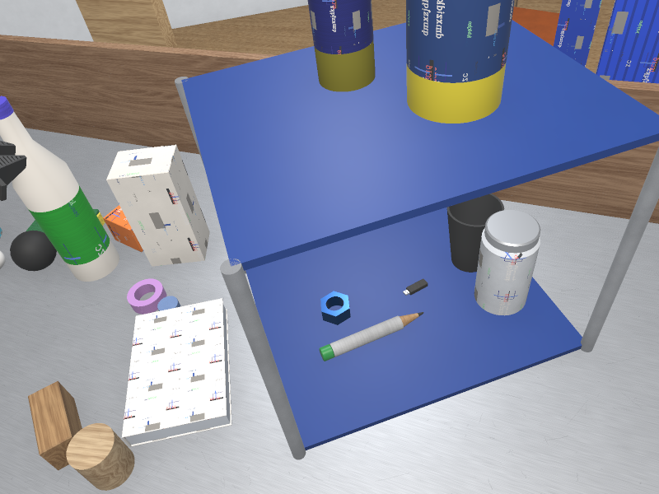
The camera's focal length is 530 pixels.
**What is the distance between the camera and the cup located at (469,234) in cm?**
Looking through the camera, the cup located at (469,234) is about 69.3 centimetres away.

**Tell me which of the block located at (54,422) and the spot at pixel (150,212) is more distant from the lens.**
Between the block located at (54,422) and the spot at pixel (150,212), the one lying at greater depth is the spot at pixel (150,212).

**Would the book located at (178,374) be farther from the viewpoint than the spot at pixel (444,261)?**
nope

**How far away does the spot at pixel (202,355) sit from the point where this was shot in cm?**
Relative to the camera, the spot at pixel (202,355) sits at a depth of 68.9 centimetres.

